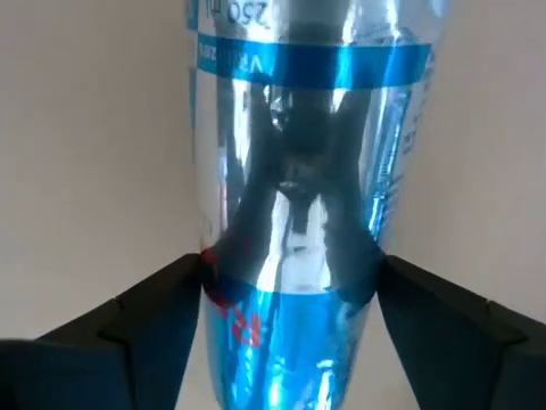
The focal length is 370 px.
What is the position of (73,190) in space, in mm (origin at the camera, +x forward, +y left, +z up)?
(120, 67, 5)

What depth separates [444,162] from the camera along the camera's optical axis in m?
0.120

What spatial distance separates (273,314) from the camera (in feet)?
0.294

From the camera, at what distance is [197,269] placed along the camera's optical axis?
95 mm

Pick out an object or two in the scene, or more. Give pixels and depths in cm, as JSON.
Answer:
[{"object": "can", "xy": [309, 171], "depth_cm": 7.7}]

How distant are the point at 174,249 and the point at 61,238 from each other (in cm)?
4.0

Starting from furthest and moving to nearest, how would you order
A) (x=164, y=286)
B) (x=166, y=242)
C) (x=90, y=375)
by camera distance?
(x=166, y=242), (x=164, y=286), (x=90, y=375)

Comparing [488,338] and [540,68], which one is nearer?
[488,338]

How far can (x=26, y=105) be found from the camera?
0.344 feet

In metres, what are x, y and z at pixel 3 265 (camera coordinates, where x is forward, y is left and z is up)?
(0.133, 0.101, -0.023)

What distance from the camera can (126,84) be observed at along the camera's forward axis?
0.104 metres

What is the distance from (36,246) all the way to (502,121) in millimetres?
162

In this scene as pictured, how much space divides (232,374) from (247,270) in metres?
0.035

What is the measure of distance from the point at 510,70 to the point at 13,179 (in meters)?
0.155

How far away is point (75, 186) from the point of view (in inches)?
4.71

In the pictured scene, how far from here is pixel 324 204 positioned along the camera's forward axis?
3.15 inches

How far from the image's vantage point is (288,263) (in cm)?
8.4

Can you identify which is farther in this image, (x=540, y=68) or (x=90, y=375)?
(x=540, y=68)
